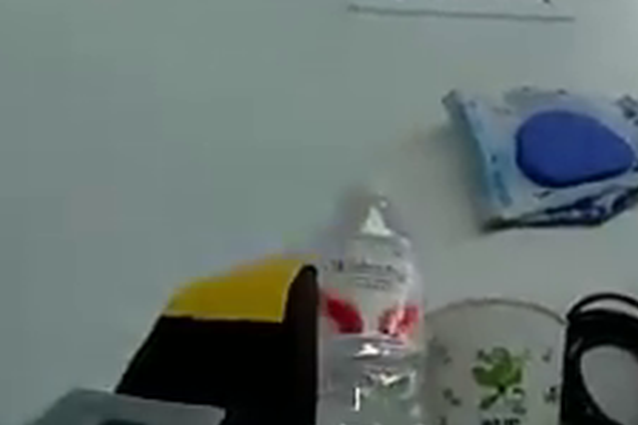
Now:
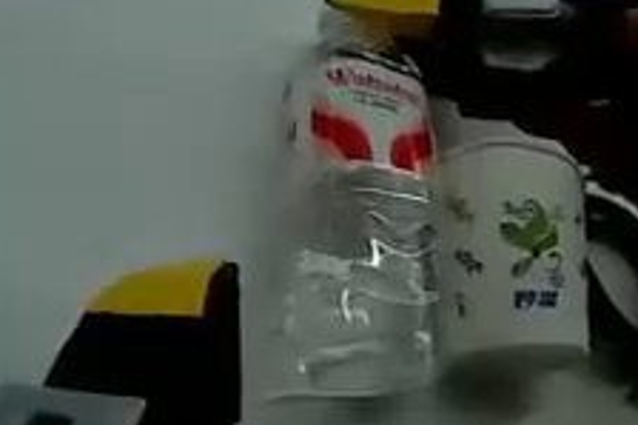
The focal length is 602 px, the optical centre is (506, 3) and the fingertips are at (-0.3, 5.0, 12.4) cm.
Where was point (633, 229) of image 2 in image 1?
[636, 329]
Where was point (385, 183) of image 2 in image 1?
[376, 346]
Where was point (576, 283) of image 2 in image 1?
[540, 410]
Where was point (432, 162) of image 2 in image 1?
[417, 323]
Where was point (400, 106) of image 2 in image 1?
[389, 285]
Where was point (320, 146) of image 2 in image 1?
[327, 317]
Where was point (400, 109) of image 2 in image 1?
[389, 287]
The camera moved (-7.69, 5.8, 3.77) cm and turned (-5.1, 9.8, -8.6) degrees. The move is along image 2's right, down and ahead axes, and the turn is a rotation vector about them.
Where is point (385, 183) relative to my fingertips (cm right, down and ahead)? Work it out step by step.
Match in image 1: (376, 346)
Lens distortion: too large to triangulate
Depth by eye ~ 18.5 cm
Right of the camera ~ -3.9 cm
Down from the camera ~ 5.8 cm
From the fingertips = (right, down, depth) - fingertips = (-3.9, 5.8, 18.5) - (-0.3, 5.0, 12.4) = (-3.6, 0.8, 6.1) cm
Between the fingers? no
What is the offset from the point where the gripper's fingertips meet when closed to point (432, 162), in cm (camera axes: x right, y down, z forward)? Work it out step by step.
Match in image 1: (417, 323)
Lens distortion: too large to triangulate
Depth by eye ~ 21.0 cm
Right of the camera ~ -2.6 cm
Down from the camera ~ 5.7 cm
From the fingertips = (right, down, depth) - fingertips = (-2.6, 5.7, 21.0) - (-0.3, 5.0, 12.4) = (-2.3, 0.7, 8.6) cm
Between the fingers? no
